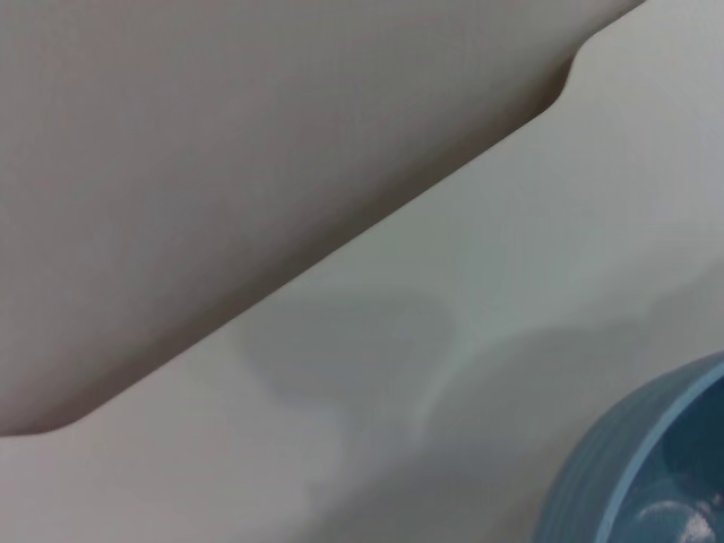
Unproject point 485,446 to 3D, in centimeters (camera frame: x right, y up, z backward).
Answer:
(5.9, -7.8, -31.2)

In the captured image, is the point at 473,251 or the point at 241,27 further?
the point at 473,251

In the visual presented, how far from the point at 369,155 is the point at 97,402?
0.654 ft

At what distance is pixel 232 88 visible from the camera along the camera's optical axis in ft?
0.898

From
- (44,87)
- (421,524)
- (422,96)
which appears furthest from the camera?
(422,96)

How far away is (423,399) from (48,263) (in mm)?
174

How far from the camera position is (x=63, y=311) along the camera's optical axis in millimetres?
311

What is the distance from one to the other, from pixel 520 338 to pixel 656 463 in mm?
84

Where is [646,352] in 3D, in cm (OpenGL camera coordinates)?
(13.7, -3.7, -32.7)

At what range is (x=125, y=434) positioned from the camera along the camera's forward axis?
32.7 cm

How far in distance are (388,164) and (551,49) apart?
0.394ft

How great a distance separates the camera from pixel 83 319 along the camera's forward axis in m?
0.323

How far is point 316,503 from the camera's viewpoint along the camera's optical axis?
12.06 inches

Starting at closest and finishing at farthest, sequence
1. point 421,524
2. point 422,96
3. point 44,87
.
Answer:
point 44,87 → point 421,524 → point 422,96

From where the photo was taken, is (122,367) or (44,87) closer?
(44,87)

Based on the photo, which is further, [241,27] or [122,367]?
[122,367]

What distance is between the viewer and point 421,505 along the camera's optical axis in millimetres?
303

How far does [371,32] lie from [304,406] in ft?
0.567

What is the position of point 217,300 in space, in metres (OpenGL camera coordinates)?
(-0.075, -0.014, -0.381)

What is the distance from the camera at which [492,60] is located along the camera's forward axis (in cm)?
37.7

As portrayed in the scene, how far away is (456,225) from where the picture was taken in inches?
14.41

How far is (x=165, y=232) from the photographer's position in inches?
12.31

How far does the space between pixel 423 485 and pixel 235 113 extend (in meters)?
0.180
